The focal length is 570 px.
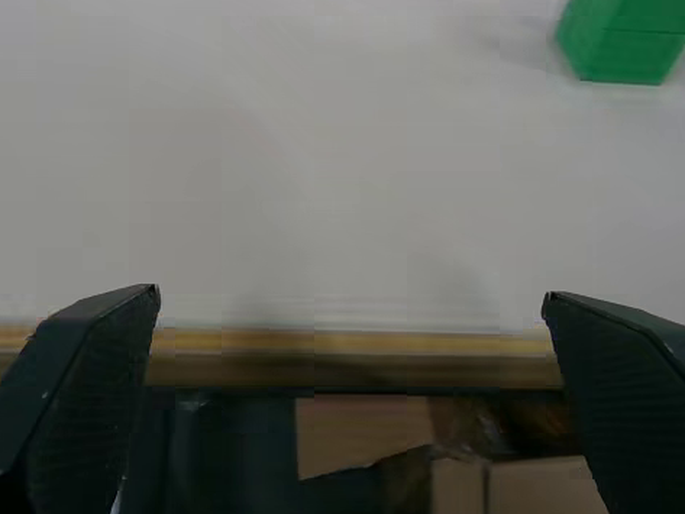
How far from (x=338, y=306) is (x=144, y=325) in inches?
2.10

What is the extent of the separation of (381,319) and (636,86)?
13.3 cm

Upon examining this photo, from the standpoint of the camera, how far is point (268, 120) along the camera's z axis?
0.554 feet

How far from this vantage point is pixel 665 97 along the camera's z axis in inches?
7.76

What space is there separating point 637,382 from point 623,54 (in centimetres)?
15.2

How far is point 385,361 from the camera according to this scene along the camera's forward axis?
135 millimetres

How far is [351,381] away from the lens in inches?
5.49

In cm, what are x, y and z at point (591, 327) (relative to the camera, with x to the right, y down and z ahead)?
(3.9, 1.1, 9.0)

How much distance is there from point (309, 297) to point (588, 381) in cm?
6.7

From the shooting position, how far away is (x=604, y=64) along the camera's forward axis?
0.194 m

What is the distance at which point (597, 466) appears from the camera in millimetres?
85

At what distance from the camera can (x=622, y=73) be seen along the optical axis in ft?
0.644

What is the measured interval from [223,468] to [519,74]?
0.742 metres

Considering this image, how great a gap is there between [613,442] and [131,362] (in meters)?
0.072

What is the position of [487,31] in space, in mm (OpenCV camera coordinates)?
(52, -81, 209)

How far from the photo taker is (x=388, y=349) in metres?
0.133

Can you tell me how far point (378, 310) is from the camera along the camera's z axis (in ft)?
0.450

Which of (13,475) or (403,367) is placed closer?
(13,475)

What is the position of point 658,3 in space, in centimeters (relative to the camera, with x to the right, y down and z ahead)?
(9.7, -7.8, 18.1)
